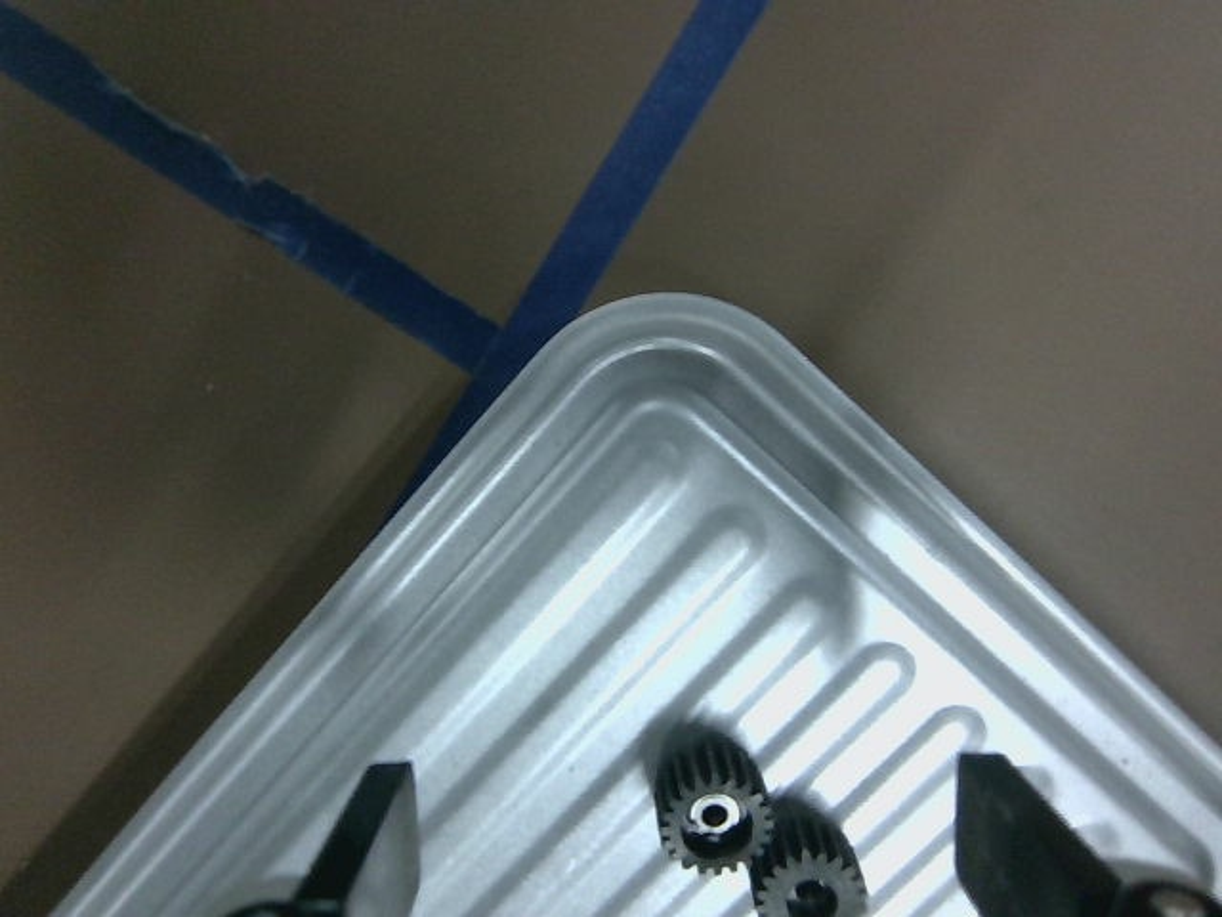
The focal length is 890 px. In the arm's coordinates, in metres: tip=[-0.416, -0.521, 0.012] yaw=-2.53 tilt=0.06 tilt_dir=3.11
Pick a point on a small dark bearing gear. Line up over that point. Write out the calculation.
Small dark bearing gear: pixel (715, 812)
Where the gripper would land: (675, 758)
Offset right in the picture ≈ 0.007 m
Offset up in the picture ≈ -0.011 m
Picture right, in the arm's axes = (cos(yaw), sin(yaw)) = (cos(-2.53), sin(-2.53)) = (-0.819, -0.574)
Picture up, in the arm's axes = (-sin(yaw), cos(yaw)) = (0.574, -0.819)
Move = offset right * picture right + offset up * picture up = 0.007 * (-0.819, -0.574) + (-0.011) * (0.574, -0.819) = (-0.012, 0.005) m
New position = tip + move = (-0.416, -0.521) + (-0.012, 0.005) = (-0.428, -0.516) m
Length of the move = sqrt((-0.012)^2 + 0.005^2) = 0.013 m
Lined up to begin with (within 0.02 m)? 0.013 < 0.02, so yes
